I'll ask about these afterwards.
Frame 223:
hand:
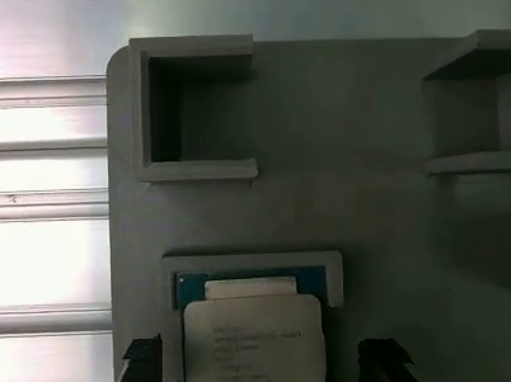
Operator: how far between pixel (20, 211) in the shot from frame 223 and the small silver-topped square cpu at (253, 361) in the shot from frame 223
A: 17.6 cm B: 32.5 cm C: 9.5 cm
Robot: C
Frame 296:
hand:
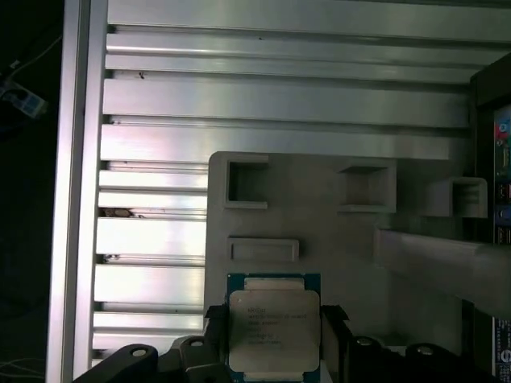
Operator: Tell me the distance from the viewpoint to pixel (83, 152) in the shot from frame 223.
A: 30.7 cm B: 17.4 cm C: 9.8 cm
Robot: B
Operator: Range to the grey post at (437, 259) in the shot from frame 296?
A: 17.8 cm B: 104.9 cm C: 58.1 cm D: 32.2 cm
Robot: A
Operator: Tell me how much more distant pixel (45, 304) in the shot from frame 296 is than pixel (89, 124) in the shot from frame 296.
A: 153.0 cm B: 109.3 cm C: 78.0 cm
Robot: C
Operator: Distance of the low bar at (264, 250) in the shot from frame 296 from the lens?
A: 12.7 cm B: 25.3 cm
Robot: B
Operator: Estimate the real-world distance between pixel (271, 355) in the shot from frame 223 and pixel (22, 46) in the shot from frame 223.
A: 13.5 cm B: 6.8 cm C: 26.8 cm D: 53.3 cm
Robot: A
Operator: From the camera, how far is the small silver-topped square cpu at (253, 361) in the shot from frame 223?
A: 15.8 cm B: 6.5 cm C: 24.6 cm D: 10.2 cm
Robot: A
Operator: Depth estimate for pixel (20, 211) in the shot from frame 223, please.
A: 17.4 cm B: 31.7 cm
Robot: A
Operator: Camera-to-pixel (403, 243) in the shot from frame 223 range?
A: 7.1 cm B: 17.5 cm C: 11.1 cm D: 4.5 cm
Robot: B
